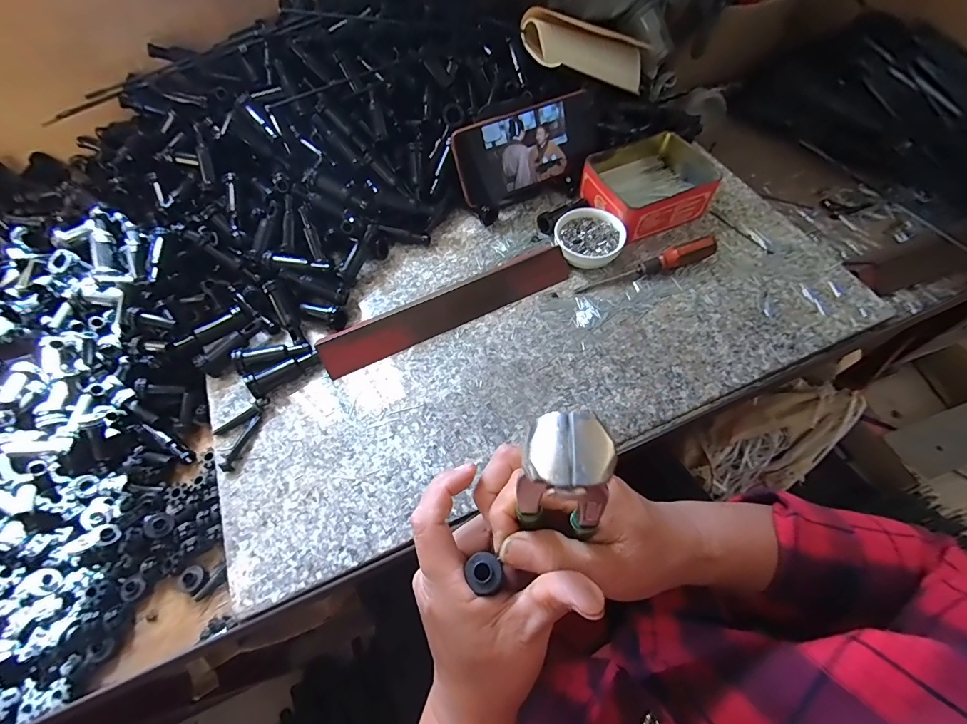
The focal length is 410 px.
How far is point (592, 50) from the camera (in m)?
0.50
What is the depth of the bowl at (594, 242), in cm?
43.7
